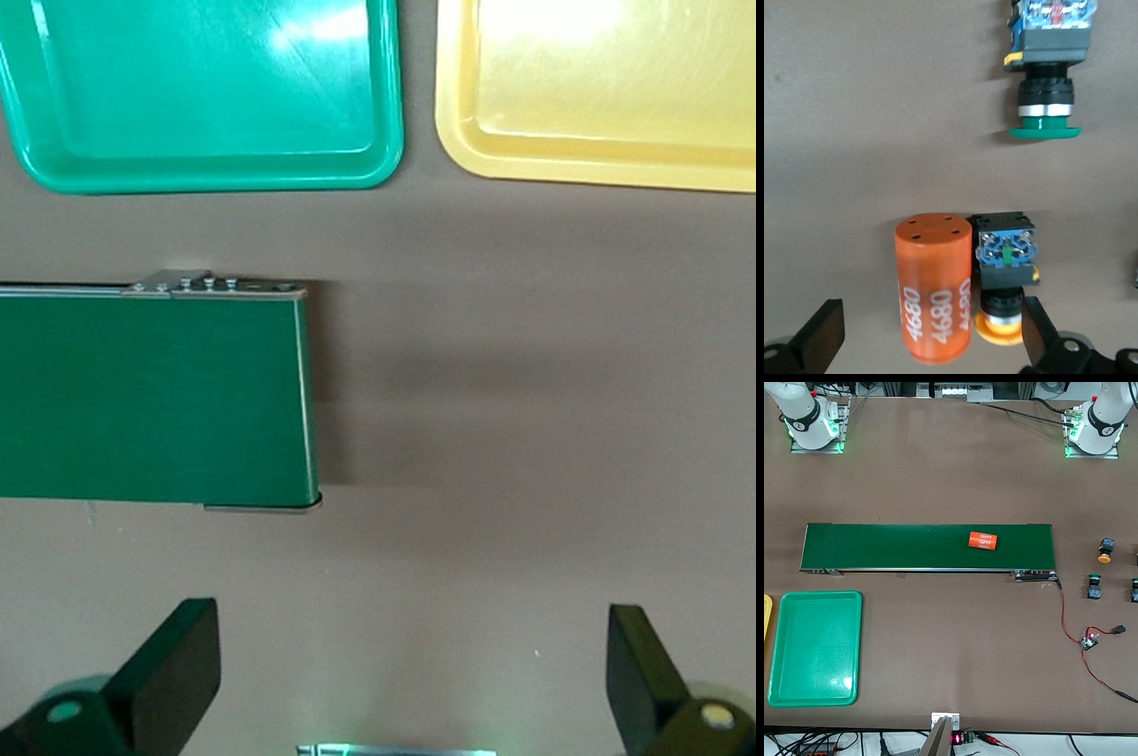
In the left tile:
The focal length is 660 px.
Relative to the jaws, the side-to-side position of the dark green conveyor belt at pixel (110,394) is 22.0cm left.
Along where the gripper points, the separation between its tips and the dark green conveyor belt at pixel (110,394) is 27.8cm.
